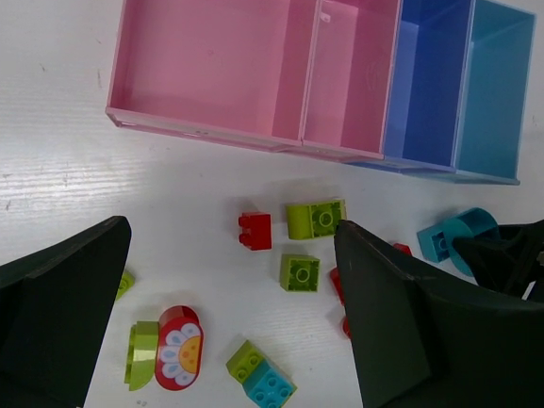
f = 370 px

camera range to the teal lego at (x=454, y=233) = 370 mm
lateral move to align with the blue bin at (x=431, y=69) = 196 mm right
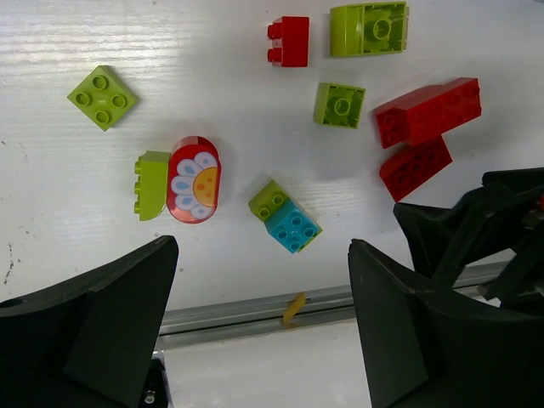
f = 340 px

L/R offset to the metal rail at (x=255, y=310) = 11 mm left
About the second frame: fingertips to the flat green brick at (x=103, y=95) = 162 mm
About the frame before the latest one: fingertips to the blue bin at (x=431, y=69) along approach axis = 247 mm
